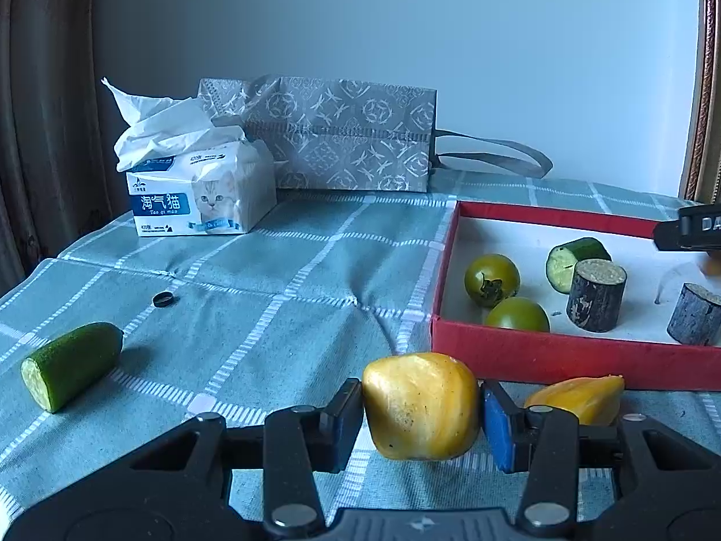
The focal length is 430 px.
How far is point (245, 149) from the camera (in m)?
0.357
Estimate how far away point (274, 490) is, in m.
0.065
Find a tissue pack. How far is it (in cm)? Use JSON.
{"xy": [216, 191], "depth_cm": 34.6}
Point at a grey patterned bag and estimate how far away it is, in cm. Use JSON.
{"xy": [338, 133], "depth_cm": 45.7}
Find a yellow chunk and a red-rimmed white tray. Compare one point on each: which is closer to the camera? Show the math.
Yellow chunk: pixel (421, 399), depth ~ 13.0 cm
Red-rimmed white tray: pixel (638, 350), depth ~ 18.7 cm
Comparison: 13.0 < 18.7
Closer to the camera: yellow chunk
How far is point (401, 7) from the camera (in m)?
0.632
